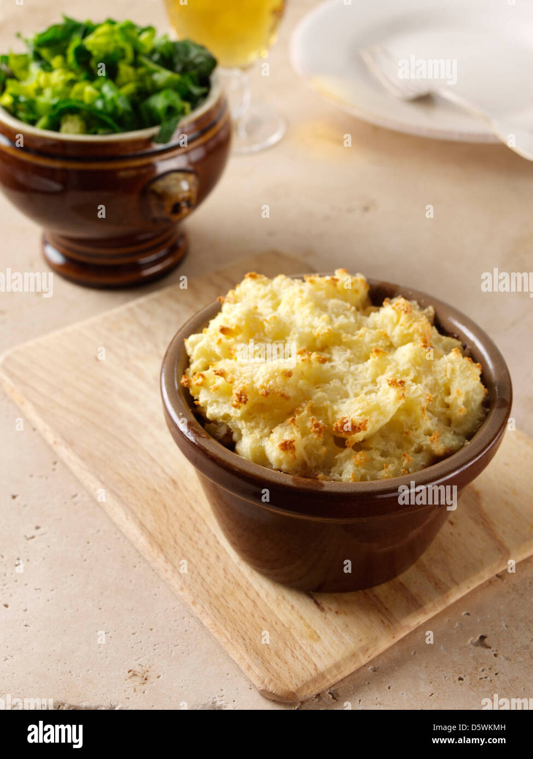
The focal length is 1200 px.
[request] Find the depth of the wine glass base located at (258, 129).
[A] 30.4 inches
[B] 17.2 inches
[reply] A
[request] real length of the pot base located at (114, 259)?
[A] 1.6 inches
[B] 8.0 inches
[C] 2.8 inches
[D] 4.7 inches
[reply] C
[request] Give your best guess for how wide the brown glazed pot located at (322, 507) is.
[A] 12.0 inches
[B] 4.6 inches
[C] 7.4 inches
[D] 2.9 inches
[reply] B
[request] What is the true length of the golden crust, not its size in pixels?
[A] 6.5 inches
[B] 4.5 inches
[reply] B
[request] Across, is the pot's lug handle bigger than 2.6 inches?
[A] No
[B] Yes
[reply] A
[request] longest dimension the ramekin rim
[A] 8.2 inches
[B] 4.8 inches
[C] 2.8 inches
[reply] B
